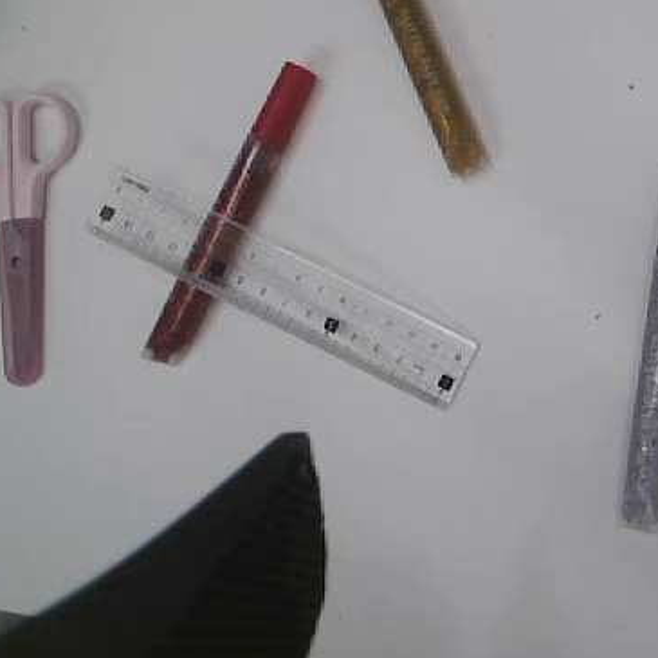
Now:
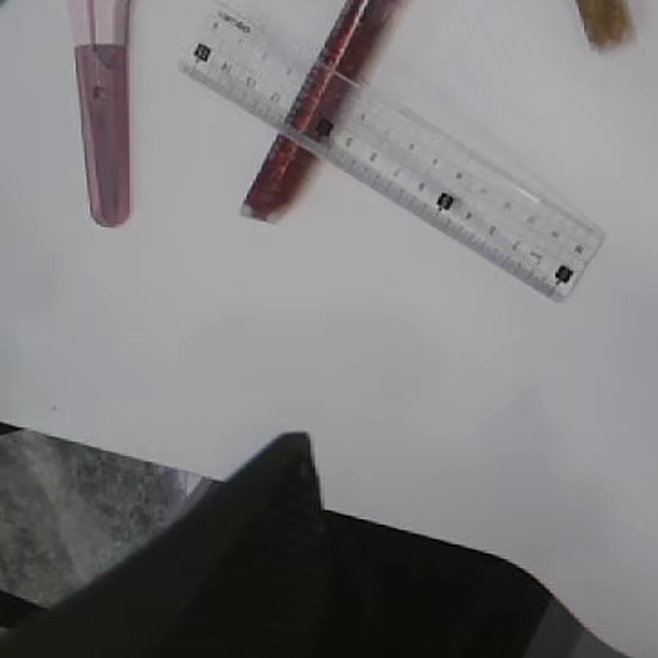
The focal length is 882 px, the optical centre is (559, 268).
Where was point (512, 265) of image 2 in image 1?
[397, 379]
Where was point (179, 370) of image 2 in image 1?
[84, 520]
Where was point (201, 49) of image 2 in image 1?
[105, 210]
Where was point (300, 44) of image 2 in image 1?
[194, 196]
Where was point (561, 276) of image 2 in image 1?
[444, 385]
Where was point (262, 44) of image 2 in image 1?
[160, 200]
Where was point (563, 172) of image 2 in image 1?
[438, 288]
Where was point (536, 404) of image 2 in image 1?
[428, 514]
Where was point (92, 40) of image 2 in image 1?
[12, 216]
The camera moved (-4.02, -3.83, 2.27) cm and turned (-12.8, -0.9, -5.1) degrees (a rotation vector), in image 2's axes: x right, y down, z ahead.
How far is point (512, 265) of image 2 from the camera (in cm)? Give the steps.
In image 1: (397, 379)
Lens distortion: small
Corrected for the turn = (397, 379) rotated by (12.8, 0.9, 5.1) degrees = (411, 167)
Shift in x = 411 - 512 = -101 px
Pixels from centre = 411 - 559 = -148 px
Depth = (focal length * move right - pixels from centre * move ahead) / shift = (882 * (-4.02) - (-148) * 2.27) / (-101) = (-3545.64 - (-335.96)) / (-101) = -3209.68 / (-101) = 31.8 cm
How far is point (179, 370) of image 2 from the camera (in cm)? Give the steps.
In image 1: (84, 520)
Lens distortion: small
Corrected for the turn = (84, 520) rotated by (12.8, 0.9, 5.1) degrees = (105, 275)
Shift in y = 275 - 370 = -95 px
Pixels from centre = 275 - 268 = 7 px
Depth = (focal length * move down - pixels from centre * move ahead) / shift = (882 * (-3.83) - 7 * 2.27) / (-95) = (-3378.06 - 15.89) / (-95) = -3393.95 / (-95) = 35.7 cm
